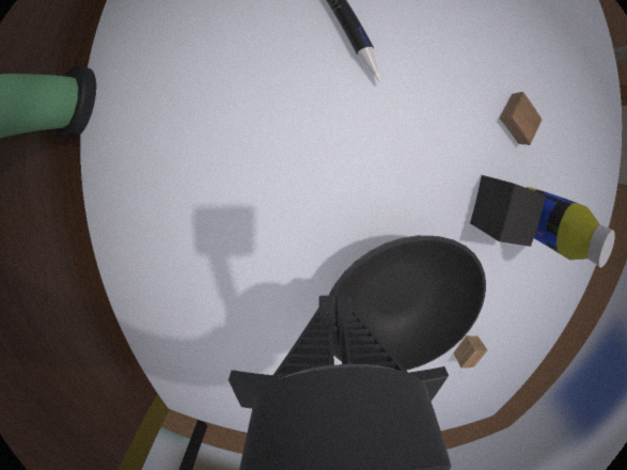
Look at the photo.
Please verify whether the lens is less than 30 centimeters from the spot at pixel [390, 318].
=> Yes
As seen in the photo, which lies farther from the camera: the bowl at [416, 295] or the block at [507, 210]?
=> That would be the bowl.
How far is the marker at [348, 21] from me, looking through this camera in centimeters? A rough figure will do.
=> Roughly 12 centimeters.
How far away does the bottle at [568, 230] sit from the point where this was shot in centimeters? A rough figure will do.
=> I'd estimate 10 centimeters.
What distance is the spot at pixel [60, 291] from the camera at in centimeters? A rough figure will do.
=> The camera is 18 centimeters from the spot at pixel [60, 291].
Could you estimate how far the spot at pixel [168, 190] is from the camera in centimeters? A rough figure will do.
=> I'd estimate 18 centimeters.
